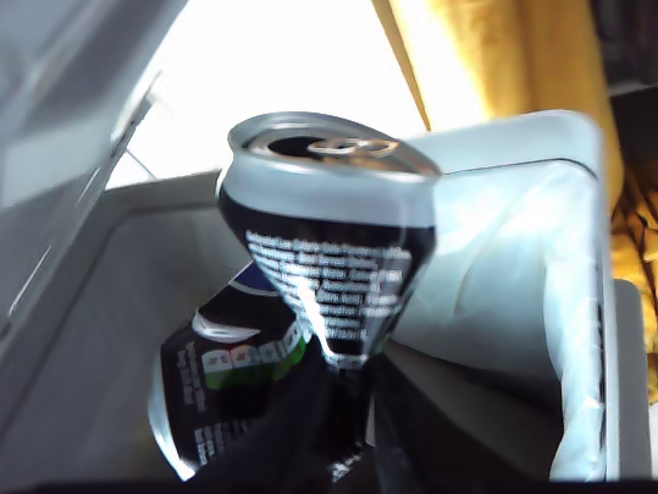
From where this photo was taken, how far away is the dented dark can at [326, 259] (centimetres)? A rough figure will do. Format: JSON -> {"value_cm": 11}
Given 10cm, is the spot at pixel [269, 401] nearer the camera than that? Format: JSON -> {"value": false}
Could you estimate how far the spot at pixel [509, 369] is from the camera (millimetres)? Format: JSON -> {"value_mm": 404}
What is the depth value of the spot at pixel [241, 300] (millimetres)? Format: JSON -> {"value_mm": 159}
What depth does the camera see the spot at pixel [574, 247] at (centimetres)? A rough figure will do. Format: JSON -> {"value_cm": 26}
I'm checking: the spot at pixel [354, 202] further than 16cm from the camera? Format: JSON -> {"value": false}
